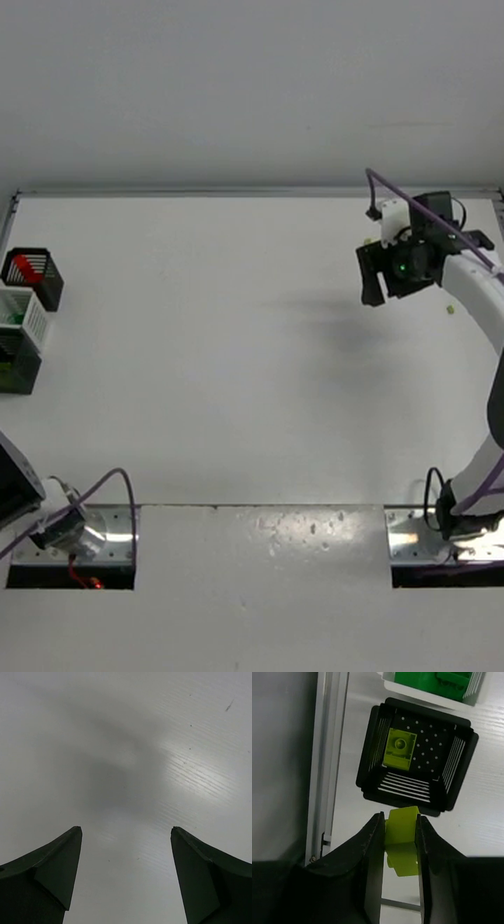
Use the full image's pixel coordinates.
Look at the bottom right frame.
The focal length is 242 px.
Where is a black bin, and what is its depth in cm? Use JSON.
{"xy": [458, 765], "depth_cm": 20.1}
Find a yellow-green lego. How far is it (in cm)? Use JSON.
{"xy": [401, 825], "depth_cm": 14.7}
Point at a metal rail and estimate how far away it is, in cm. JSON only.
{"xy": [330, 734], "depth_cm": 33.5}
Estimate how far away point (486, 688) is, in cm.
17.7
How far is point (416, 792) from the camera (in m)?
0.243
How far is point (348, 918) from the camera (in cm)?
6.6
